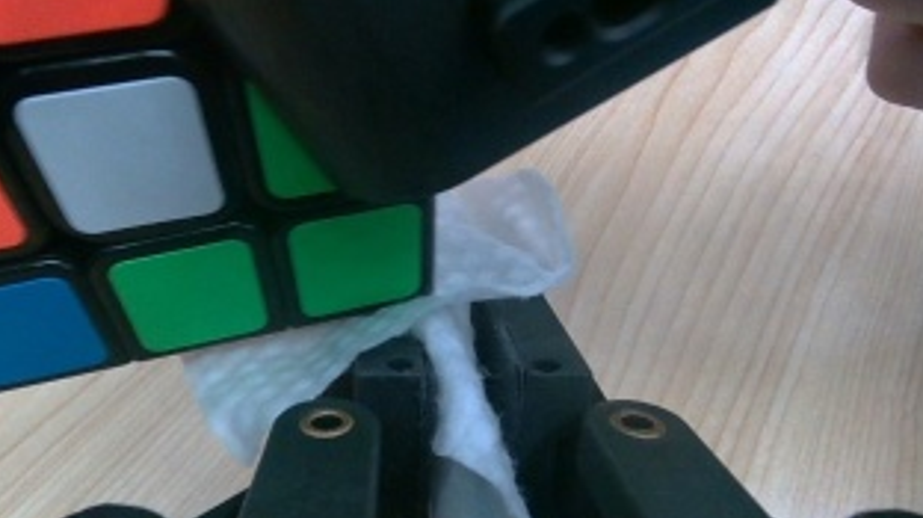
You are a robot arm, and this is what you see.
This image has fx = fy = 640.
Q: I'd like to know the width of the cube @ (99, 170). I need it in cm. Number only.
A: 1.2
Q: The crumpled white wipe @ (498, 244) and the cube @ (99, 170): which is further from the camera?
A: crumpled white wipe
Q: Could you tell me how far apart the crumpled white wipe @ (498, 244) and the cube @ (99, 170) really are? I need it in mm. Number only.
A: 79
